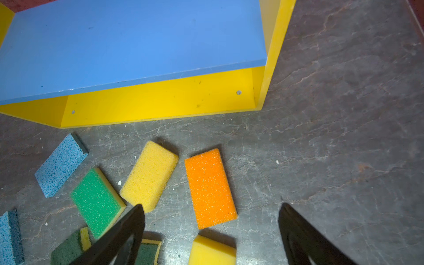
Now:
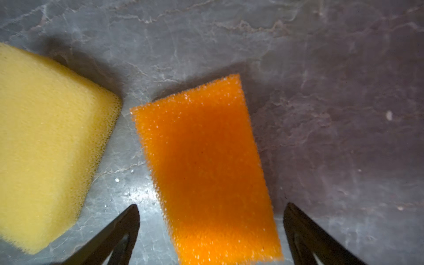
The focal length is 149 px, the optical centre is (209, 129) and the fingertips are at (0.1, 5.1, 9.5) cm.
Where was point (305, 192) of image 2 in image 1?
[249, 195]
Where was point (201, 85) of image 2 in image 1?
[206, 151]
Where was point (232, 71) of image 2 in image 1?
[217, 146]
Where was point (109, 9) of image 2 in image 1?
[178, 128]
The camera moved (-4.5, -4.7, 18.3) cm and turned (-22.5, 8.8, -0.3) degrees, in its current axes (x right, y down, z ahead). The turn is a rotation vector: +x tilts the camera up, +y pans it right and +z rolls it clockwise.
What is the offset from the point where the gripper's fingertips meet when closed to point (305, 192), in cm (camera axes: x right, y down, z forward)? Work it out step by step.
Match in image 1: (249, 195)
Lens distortion: small
Corrected for the turn = (249, 195) rotated by (22.5, -8.8, 0.3) degrees = (223, 132)
Parallax in x = 223 - 305 = -82 px
Pixels from centre = 223 - 209 = 14 px
Depth = (focal length * move right - pixels from centre * move ahead) / parallax = (149 * (-4.5) - 14 * 18.3) / (-82) = (-670.5 - 256.2) / (-82) = -926.7 / (-82) = 11.3 cm
Right of the camera: about 7.3 cm
Down from the camera: about 4.5 cm
Offset = (right, down, depth) - fingertips = (7.3, 4.5, 11.3) - (0.1, 5.1, 9.5) = (7.2, -0.6, 1.8) cm
Between the fingers? no
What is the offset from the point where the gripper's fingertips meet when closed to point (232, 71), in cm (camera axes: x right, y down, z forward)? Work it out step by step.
Match in image 1: (217, 146)
Lens distortion: small
Corrected for the turn = (217, 146) rotated by (22.5, -8.8, 0.3) degrees = (194, 86)
Parallax in x = 194 - 232 = -38 px
Pixels from centre = 194 - 209 = -15 px
Depth = (focal length * move right - pixels from centre * move ahead) / parallax = (149 * (-4.5) - (-15) * 18.3) / (-38) = (-670.5 - (-274.5)) / (-38) = -396 / (-38) = 10.4 cm
Right of the camera: about 1.6 cm
Down from the camera: about -3.8 cm
Offset = (right, down, depth) - fingertips = (1.6, -3.8, 10.4) - (0.1, 5.1, 9.5) = (1.5, -8.9, 0.9) cm
Between the fingers? no
